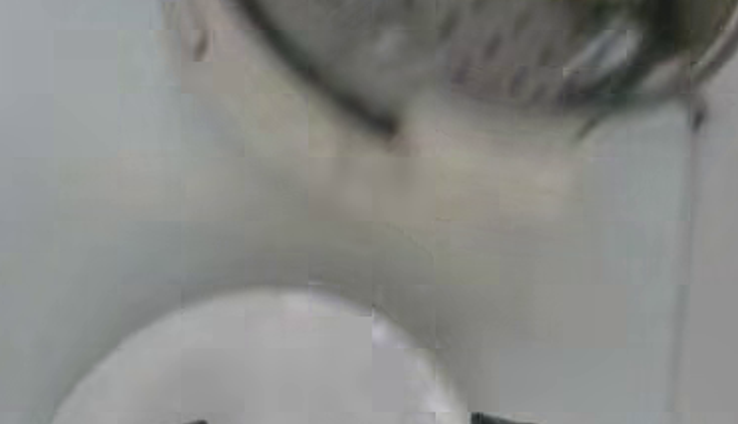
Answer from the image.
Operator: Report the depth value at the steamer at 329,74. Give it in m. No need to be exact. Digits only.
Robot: 0.29
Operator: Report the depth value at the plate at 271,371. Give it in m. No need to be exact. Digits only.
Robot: 0.41
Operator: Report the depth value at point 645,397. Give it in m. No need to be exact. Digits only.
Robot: 0.52
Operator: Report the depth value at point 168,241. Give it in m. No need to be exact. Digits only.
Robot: 0.41
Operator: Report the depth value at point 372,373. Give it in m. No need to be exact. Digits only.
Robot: 0.43
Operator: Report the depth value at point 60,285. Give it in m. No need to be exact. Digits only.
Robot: 0.38
